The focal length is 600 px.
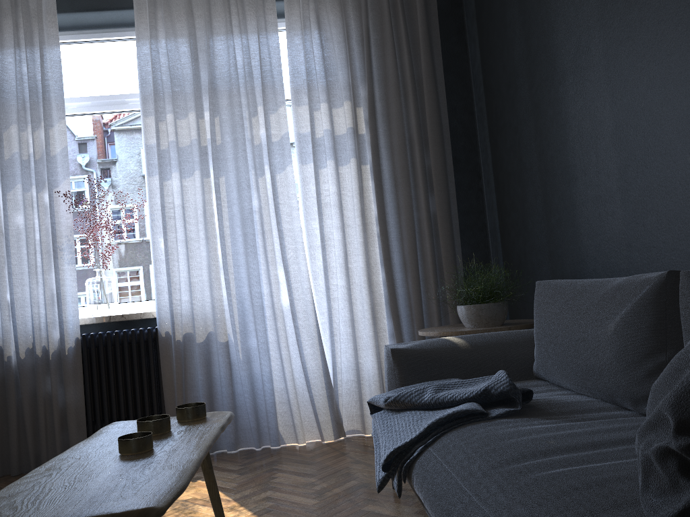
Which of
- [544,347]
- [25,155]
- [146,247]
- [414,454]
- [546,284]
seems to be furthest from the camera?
[146,247]

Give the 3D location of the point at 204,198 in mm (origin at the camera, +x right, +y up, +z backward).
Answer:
(-815, 405, -3465)

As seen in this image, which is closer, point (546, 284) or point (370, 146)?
point (546, 284)

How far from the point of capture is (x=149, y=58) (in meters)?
3.53

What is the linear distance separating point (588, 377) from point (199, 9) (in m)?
3.05

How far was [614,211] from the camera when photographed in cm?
230

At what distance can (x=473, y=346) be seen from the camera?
7.82 feet

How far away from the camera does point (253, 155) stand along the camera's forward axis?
350 cm

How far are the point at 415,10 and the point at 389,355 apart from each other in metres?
2.34

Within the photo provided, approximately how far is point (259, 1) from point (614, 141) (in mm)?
2286

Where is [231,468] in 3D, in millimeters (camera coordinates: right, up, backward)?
(-574, -1016, -3020)

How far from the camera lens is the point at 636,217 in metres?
2.16

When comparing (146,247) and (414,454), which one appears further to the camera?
(146,247)

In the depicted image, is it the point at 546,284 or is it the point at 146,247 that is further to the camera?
the point at 146,247

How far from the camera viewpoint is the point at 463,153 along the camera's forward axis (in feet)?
12.5

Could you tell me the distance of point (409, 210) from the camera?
3543 mm

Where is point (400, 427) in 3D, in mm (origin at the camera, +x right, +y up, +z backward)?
(177, -508, -1906)

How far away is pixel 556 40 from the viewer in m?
2.64

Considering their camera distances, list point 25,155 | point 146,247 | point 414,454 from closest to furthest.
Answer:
point 414,454, point 25,155, point 146,247

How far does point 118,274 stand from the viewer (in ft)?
12.5

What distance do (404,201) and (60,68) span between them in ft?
7.12

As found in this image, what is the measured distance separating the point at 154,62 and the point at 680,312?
311cm

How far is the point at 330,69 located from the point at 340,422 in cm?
208
